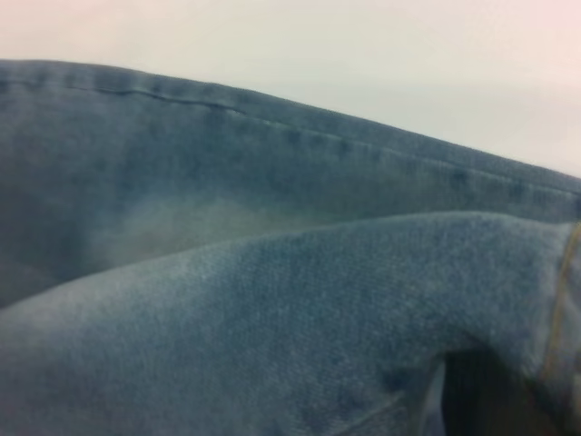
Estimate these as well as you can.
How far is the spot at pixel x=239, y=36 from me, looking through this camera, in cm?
~38.6 centimetres
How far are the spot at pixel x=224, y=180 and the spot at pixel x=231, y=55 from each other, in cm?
~9.8 centimetres
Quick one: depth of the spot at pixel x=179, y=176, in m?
~0.345 metres
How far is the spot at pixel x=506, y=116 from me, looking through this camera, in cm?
~32.2 centimetres
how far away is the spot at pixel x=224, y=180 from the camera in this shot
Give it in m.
~0.338 metres
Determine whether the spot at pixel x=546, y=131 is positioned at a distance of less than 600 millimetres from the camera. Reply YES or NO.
YES
